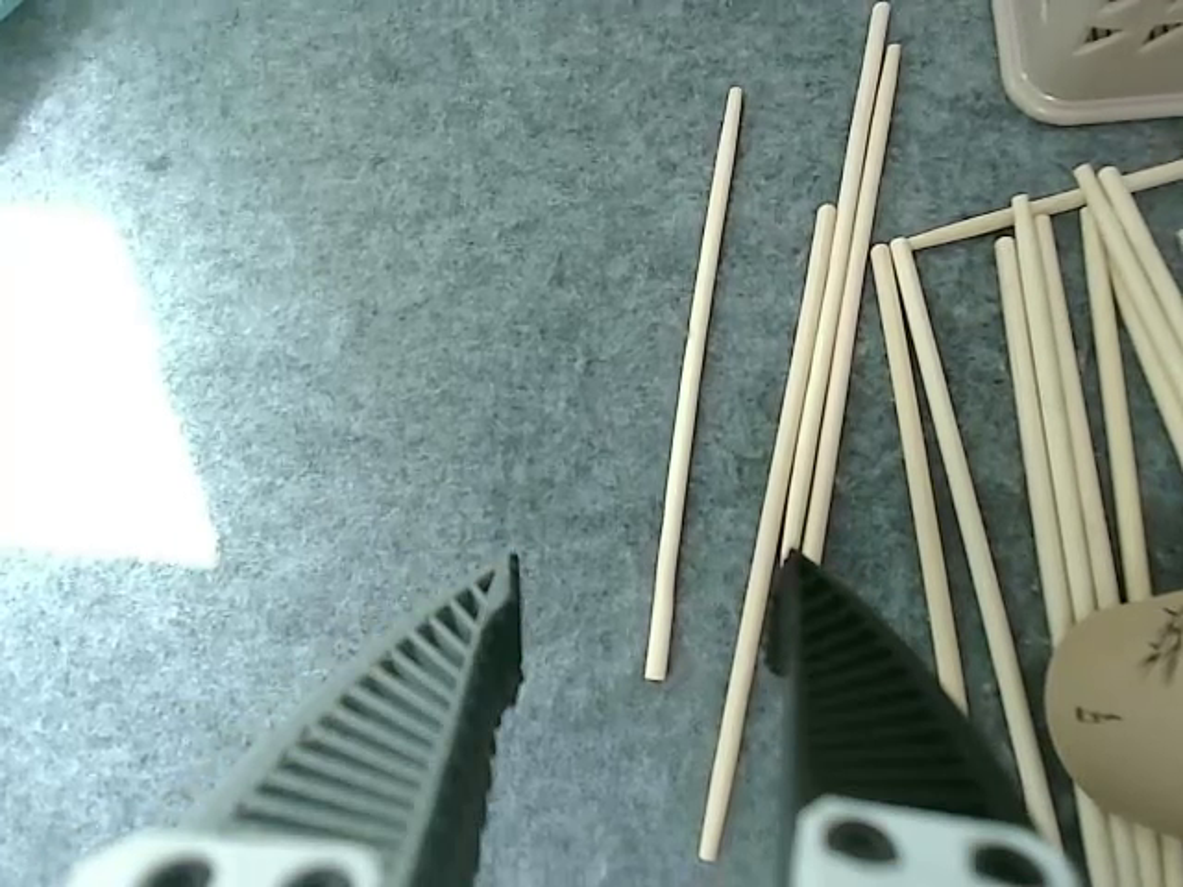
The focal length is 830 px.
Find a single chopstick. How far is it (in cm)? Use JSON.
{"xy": [694, 388], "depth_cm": 25.5}
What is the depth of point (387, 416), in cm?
27.2
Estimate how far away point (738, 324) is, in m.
0.26
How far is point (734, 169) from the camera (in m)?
0.28
